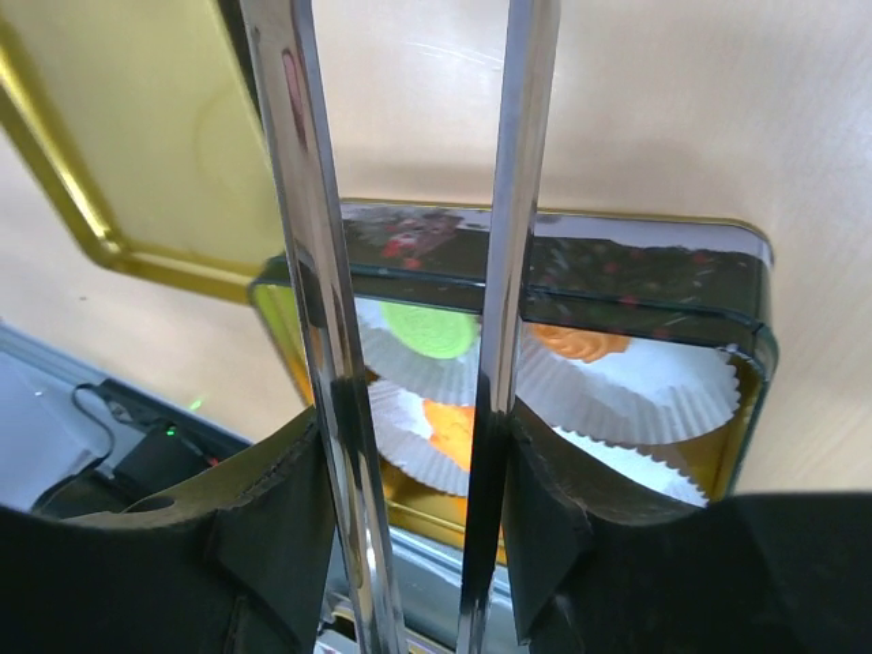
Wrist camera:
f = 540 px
<question>Would the orange swirl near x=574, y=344 appear on the right or left if this photo were shown unmirrored?</question>
<answer>right</answer>
<question>To decrease the gap between the orange swirl and the green cookie by moving only the orange swirl, do I sweep it right or left in the image?</question>
<answer>left</answer>
